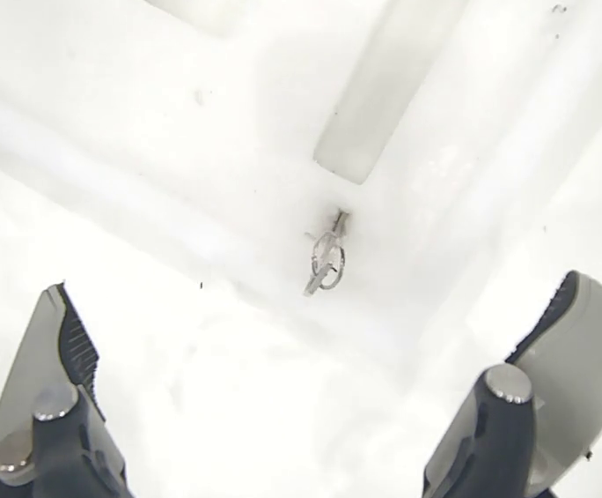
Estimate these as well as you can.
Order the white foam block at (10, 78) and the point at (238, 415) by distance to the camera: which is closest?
white foam block at (10, 78)

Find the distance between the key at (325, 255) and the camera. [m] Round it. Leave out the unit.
0.20

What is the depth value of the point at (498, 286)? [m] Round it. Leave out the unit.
0.19

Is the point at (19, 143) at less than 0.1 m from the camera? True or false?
false

